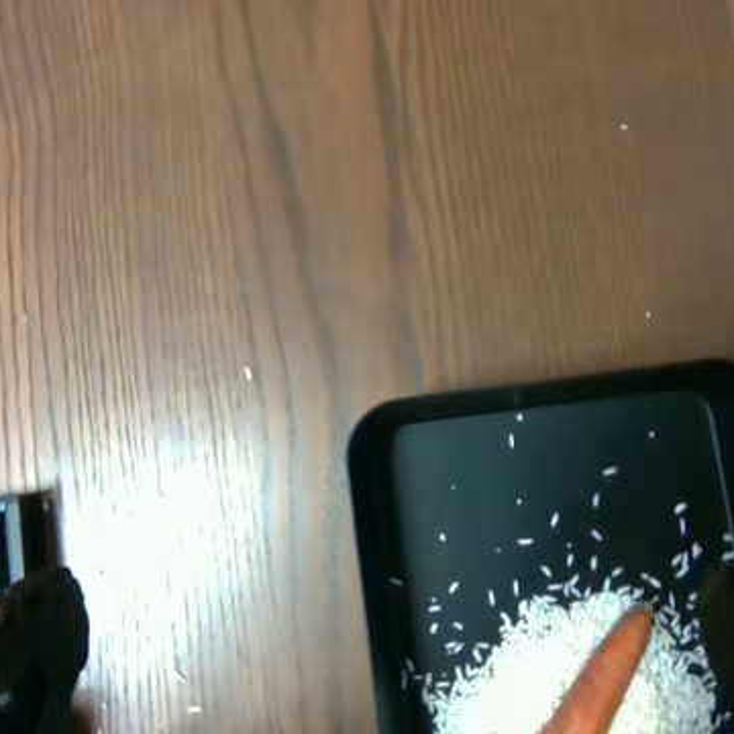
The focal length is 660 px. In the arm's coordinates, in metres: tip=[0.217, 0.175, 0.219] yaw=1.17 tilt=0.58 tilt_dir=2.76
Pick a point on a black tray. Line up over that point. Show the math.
Black tray: pixel (404, 508)
Spot straight below the gripper: (390, 497)
Gap right in the picture ≈ 0.008 m
Gap up in the picture ≈ -0.005 m
Picture right, in the arm's axes = (cos(yaw), sin(yaw)) = (cos(1.17), sin(1.17)) = (0.390, 0.921)
Picture up, in the arm's axes = (-sin(yaw), cos(yaw)) = (-0.921, 0.390)
Move = gap right × picture right + gap up × picture up = 0.008 × (0.390, 0.921) + (-0.005) × (-0.921, 0.390) = (0.008, 0.005) m
New position = tip + move = (0.217, 0.175) + (0.008, 0.005) = (0.225, 0.180) m
Distance to move = √(0.008² + 0.005²) = 0.009 m
Lined up to begin with (within 0.02 m)? 0.009 < 0.02, so yes
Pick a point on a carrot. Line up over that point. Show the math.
Carrot: pixel (610, 663)
Spot straight below the gripper: (390, 497)
Gap right in the picture ≈ 0.100 m
Gap up in the picture ≈ -0.071 m
Picture right, in the arm's axes = (cos(yaw), sin(yaw)) = (cos(1.17), sin(1.17)) = (0.390, 0.921)
Picture up, in the arm's axes = (-sin(yaw), cos(yaw)) = (-0.921, 0.390)
Move = gap right × picture right + gap up × picture up = 0.100 × (0.390, 0.921) + (-0.071) × (-0.921, 0.390) = (0.104, 0.064) m
New position = tip + move = (0.217, 0.175) + (0.104, 0.064) = (0.321, 0.239) m
Distance to move = √(0.104² + 0.064²) = 0.122 m
Lined up to begin with (within 0.02 m)? 0.122 ≥ 0.02, so no
